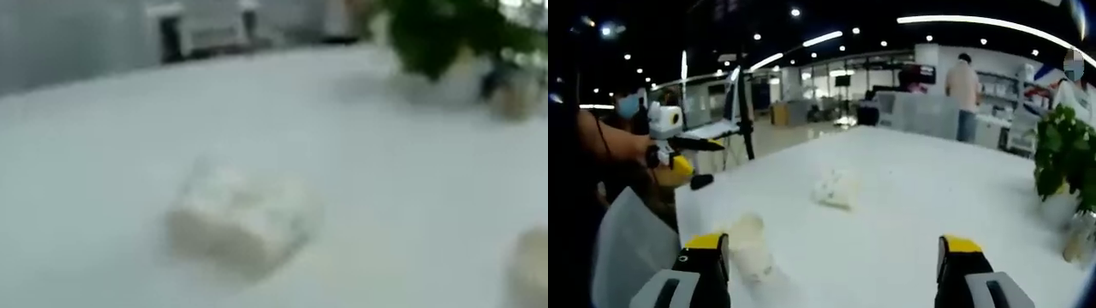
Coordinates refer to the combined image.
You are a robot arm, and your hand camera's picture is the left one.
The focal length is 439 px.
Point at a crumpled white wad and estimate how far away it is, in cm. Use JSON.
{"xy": [241, 214], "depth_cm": 37.1}
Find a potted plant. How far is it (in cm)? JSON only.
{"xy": [452, 27], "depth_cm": 75.7}
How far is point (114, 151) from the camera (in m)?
0.612
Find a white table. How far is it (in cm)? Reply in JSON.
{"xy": [103, 263], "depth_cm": 37.2}
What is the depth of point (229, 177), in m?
0.418
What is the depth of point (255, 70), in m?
1.094
